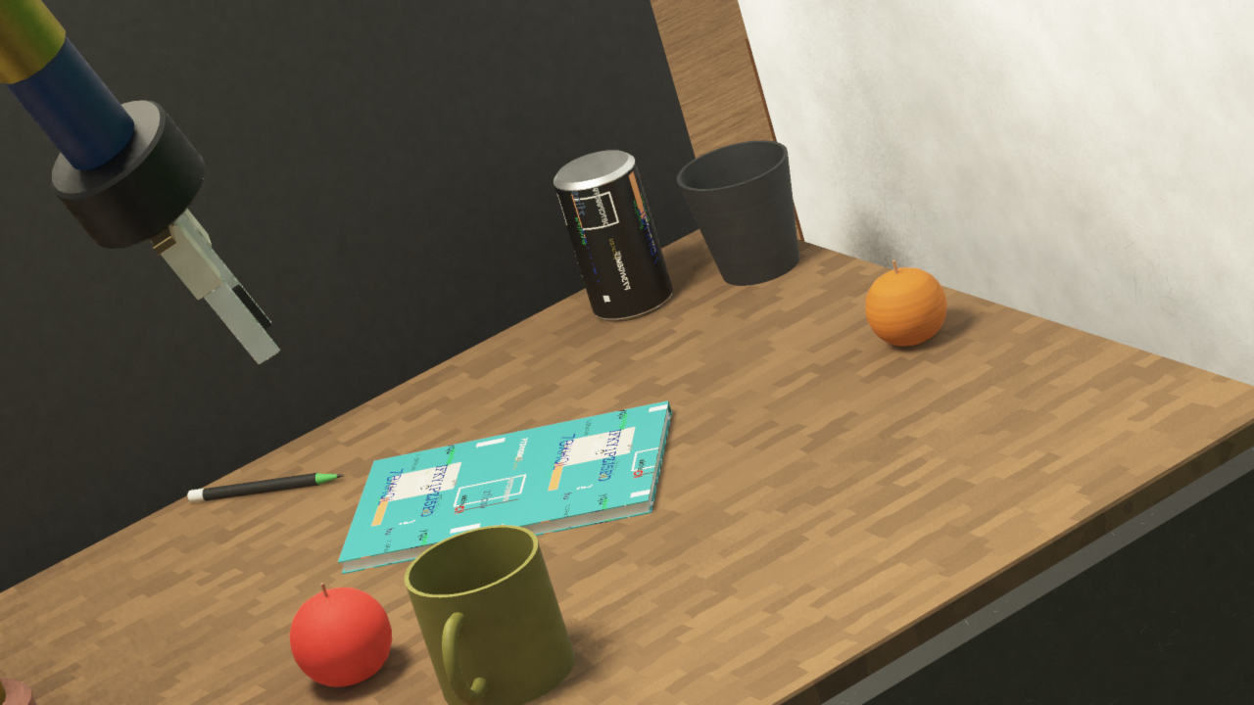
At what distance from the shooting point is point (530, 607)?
91.72 inches

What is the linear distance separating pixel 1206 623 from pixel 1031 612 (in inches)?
4.98

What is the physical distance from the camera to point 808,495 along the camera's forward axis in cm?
250.0

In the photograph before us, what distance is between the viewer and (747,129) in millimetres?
5502

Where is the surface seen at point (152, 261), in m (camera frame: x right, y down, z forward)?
(-0.362, -0.069, 2.777)

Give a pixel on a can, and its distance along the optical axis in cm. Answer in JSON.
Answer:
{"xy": [613, 235], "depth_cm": 282.4}

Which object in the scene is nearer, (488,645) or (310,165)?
(488,645)

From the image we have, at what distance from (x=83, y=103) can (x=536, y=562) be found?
49.3cm

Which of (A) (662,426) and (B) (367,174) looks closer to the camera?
(A) (662,426)

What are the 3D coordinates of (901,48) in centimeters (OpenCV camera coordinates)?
(21.1, -23.4, 279.6)

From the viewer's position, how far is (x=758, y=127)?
18.036 feet

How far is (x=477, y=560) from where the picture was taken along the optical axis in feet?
7.867

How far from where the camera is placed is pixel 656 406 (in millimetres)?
2673

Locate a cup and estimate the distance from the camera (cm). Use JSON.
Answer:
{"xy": [745, 210], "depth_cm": 281.6}

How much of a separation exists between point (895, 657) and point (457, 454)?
0.506 metres

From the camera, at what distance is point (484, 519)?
2.582 m

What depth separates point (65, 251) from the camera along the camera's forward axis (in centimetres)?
273.7

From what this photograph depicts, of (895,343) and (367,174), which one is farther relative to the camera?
(367,174)

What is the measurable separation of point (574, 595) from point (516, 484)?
0.586 ft
